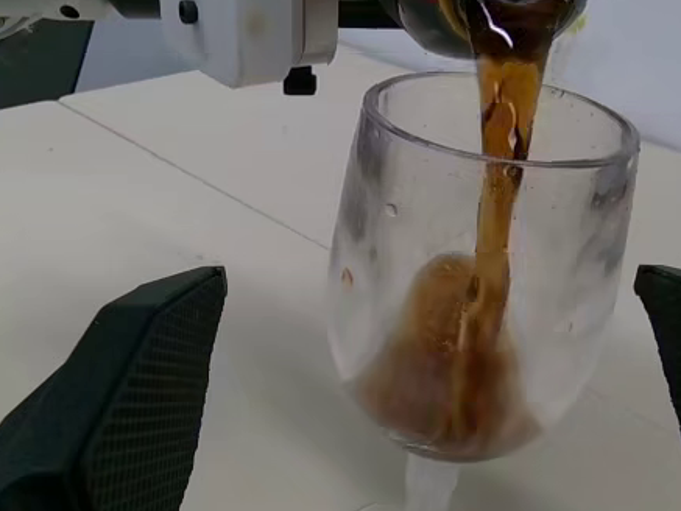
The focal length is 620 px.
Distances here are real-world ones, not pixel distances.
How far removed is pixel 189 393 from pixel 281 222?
0.355m

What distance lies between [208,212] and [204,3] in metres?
0.315

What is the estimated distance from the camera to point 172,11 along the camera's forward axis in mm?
147

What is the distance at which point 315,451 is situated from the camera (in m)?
0.268

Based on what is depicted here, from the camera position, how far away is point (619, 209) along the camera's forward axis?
13.5 cm

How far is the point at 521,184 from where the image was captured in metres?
0.119

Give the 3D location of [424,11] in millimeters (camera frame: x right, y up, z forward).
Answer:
(19, 56, 137)

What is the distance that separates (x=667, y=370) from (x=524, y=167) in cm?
4.5

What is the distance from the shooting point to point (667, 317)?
0.093 metres

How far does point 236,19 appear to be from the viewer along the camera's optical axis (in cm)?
13.0

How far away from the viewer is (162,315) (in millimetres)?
77

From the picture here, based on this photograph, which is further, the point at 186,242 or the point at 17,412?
the point at 186,242

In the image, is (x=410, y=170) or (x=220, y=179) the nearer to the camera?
(x=410, y=170)

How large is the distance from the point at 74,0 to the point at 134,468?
0.534 feet

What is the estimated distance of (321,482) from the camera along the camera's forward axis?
256 mm

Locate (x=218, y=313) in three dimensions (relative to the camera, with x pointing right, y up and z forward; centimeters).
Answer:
(-2.0, -0.9, 10.2)

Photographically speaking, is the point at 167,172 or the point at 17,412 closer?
the point at 17,412
